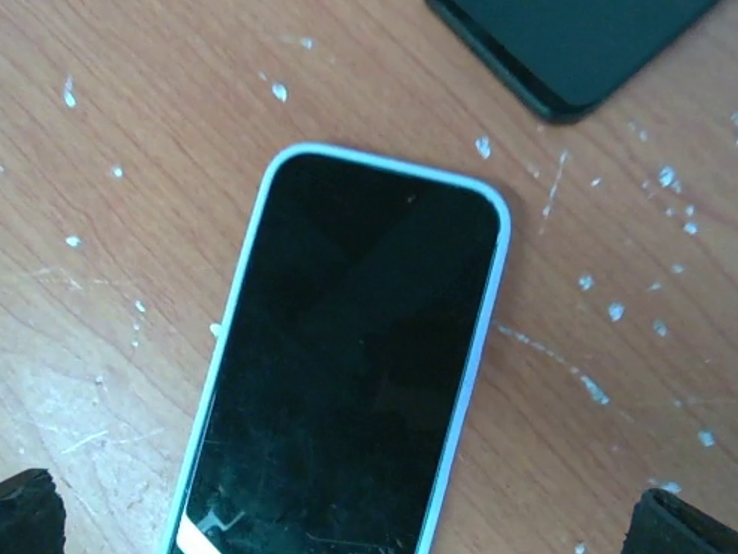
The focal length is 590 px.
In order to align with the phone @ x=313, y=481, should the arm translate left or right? left
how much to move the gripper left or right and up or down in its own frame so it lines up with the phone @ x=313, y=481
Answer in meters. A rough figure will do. 0.01 meters to the left and 0.05 meters down
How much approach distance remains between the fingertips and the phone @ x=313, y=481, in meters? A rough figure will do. around 0.06 meters
